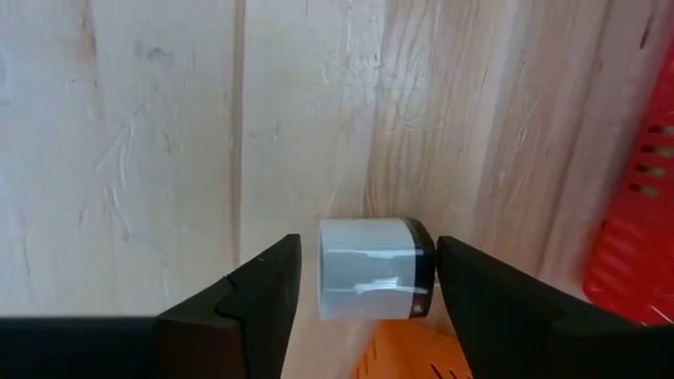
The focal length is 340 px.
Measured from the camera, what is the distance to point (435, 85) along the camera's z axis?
0.382ft

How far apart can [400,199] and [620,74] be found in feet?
0.298

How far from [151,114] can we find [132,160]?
0.056 ft

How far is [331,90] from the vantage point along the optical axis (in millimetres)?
113

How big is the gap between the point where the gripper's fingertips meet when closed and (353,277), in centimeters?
1.2

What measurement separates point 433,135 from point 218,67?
7.5cm

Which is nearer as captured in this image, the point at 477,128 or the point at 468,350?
the point at 468,350

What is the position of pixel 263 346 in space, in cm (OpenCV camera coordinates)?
(-1.5, 3.3, 7.1)

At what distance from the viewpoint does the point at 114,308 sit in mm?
126

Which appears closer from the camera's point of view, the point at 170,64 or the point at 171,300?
the point at 170,64

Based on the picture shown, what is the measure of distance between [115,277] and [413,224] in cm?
10.7

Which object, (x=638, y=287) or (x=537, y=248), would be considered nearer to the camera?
(x=638, y=287)

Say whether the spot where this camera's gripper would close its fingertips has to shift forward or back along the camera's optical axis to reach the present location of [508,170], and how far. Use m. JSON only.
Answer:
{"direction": "forward", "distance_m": 0.018}

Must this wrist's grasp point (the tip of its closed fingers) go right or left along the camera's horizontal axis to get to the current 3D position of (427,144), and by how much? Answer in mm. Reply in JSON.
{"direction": "right", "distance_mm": 21}

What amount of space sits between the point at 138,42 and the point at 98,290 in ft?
0.287

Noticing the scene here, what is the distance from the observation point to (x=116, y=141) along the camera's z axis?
110 mm

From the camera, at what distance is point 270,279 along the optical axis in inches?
2.93

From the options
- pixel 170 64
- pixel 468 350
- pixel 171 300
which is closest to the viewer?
pixel 468 350

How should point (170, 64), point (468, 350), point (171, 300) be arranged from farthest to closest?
point (171, 300) → point (170, 64) → point (468, 350)

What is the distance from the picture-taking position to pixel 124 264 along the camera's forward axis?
121mm

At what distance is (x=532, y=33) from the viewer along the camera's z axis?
0.377 feet

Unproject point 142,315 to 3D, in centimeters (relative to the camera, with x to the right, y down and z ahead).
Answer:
(-7.4, 4.7, 12.8)

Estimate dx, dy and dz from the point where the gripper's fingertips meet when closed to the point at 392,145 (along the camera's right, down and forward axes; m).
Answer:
(0.009, -0.034, 0.011)

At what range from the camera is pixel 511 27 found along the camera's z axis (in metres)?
0.114

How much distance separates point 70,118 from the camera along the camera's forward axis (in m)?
0.107

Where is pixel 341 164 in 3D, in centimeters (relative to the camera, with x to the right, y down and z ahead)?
(0.1, -0.9, 12.0)

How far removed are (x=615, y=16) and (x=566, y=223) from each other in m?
0.076
